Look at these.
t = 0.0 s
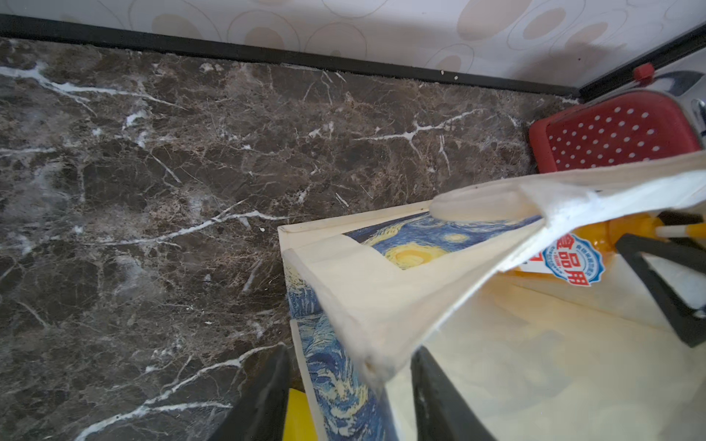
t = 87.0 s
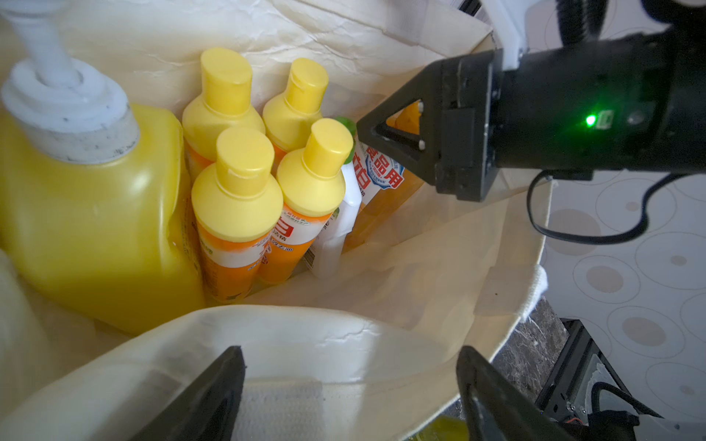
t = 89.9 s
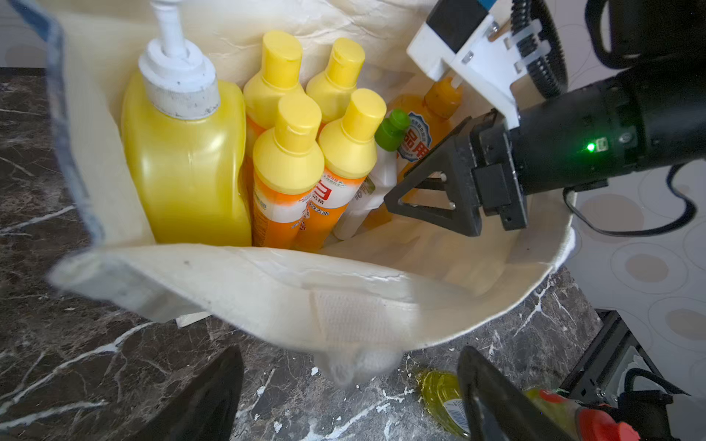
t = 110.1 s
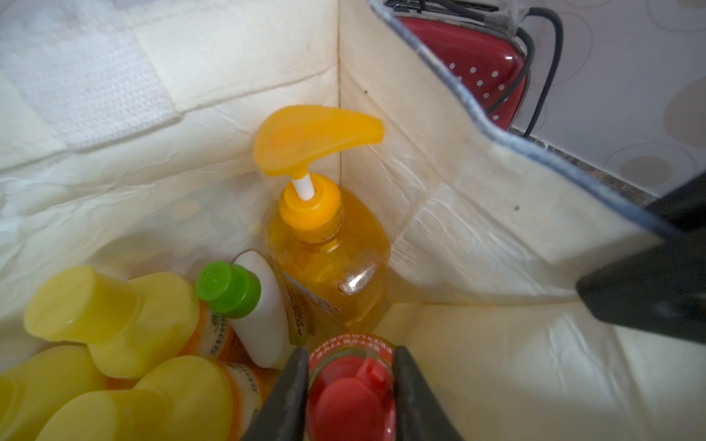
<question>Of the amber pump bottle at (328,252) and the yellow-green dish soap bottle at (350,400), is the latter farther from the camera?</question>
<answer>no</answer>
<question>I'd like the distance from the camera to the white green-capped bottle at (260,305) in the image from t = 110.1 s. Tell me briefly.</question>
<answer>Looks like 16.6 cm.</answer>
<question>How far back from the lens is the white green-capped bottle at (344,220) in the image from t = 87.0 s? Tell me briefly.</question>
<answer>That's 26.4 cm.</answer>
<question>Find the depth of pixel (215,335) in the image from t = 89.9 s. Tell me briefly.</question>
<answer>Around 28.9 cm.</answer>
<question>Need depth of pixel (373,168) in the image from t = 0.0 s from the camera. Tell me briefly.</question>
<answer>It's 39.0 cm away.</answer>
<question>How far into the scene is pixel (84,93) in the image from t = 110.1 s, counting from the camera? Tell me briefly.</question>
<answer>I'd estimate 8.6 cm.</answer>
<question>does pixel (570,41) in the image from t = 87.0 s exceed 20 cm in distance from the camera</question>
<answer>no</answer>
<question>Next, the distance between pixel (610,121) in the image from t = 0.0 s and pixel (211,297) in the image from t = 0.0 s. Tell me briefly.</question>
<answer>I'd say 62.6 cm.</answer>
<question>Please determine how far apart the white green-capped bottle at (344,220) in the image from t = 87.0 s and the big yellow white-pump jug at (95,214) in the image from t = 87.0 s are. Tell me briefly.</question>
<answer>Around 18.8 cm, point to point.</answer>
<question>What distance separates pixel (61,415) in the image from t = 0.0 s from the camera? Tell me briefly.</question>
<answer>Somewhere near 24.9 cm.</answer>
